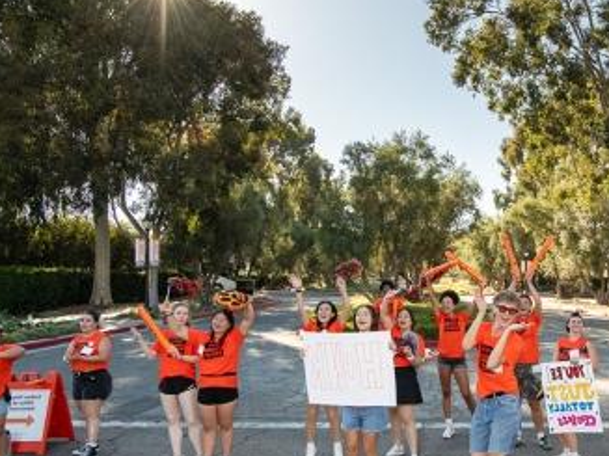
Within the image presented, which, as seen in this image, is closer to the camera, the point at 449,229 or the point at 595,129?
the point at 595,129

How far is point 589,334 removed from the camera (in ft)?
80.2

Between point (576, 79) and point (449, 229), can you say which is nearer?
point (576, 79)

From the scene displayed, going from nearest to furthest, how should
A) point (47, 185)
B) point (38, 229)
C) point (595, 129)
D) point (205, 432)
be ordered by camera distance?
point (205, 432) → point (595, 129) → point (47, 185) → point (38, 229)

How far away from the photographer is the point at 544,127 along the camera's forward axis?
30.6 m

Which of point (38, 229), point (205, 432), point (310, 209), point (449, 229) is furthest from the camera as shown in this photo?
point (310, 209)

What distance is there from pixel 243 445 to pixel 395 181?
125ft

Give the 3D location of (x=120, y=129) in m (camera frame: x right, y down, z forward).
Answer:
(-8.01, -4.36, 34.88)

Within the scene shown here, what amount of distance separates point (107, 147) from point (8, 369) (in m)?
27.6

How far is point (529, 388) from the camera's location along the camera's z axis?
857 centimetres

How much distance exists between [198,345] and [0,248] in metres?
35.2

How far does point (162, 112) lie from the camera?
33917 millimetres

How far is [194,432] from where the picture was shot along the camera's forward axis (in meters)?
8.02

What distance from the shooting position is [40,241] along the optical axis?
42.8 metres

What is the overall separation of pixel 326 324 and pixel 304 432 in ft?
9.54

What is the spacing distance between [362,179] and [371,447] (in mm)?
41174

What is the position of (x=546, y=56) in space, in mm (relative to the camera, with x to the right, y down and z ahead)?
(10023, -7139, 29605)

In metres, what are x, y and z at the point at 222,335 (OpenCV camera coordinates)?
(-0.81, 1.11, 7.76)

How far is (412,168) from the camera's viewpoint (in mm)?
46863

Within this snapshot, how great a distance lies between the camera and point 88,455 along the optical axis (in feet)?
29.0

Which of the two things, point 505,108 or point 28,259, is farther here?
point 28,259

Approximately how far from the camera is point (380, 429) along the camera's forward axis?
641 cm

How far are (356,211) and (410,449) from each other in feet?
130
